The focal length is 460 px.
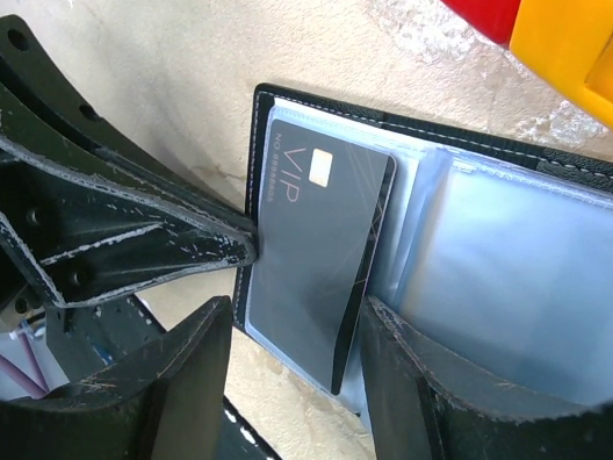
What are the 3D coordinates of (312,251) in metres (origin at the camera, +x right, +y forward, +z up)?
(0.002, 0.155, -0.007)

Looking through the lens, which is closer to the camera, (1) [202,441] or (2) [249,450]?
(1) [202,441]

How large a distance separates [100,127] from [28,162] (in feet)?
0.108

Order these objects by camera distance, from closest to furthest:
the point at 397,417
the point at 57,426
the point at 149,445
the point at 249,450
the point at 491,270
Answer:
the point at 57,426
the point at 149,445
the point at 397,417
the point at 491,270
the point at 249,450

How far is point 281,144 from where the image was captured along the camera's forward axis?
0.525 ft

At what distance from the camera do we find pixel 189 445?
3.59 inches

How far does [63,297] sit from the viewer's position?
176 mm

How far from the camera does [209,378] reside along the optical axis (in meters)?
0.110

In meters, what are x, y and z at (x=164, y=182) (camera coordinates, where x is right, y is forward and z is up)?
(-0.053, 0.169, 0.017)

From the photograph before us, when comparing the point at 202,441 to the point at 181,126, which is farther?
the point at 181,126

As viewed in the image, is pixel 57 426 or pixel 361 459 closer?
pixel 57 426

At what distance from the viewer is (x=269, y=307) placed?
6.98 inches

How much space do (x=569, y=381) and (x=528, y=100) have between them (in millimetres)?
67

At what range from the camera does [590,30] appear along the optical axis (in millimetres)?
66

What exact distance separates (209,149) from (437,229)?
0.374 ft

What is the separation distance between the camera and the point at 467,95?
0.402ft

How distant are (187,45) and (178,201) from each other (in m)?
0.079

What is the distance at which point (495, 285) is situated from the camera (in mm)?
115

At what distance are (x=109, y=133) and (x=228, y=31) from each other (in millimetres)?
61

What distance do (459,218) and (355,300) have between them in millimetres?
44

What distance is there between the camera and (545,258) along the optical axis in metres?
0.107

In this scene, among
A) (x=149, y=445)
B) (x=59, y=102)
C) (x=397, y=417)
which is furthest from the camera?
(x=59, y=102)

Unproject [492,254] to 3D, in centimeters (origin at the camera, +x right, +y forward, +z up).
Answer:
(4.7, 11.5, -0.6)
